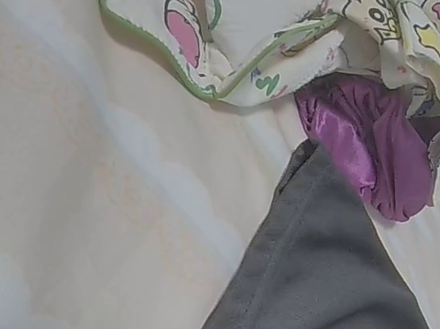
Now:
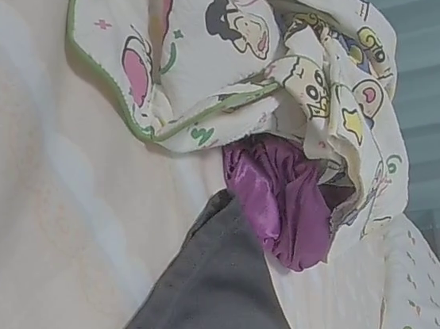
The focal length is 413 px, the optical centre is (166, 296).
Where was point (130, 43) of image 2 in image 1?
[170, 5]
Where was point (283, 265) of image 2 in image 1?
[386, 216]
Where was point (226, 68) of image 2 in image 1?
[278, 10]
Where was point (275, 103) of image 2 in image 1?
[340, 36]
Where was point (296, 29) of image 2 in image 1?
out of view
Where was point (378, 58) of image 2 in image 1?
out of view
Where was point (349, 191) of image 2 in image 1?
out of view
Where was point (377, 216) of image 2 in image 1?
out of view
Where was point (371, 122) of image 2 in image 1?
out of view
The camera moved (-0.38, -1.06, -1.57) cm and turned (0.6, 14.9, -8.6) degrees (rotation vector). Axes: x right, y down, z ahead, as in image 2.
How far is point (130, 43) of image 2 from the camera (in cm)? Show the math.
Match in image 1: (170, 5)
Lens distortion: too large to triangulate
Depth by eye ≈ 17.4 cm
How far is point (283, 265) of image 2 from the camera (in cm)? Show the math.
Match in image 1: (386, 216)
Lens distortion: too large to triangulate
Depth by eye ≈ 32.4 cm
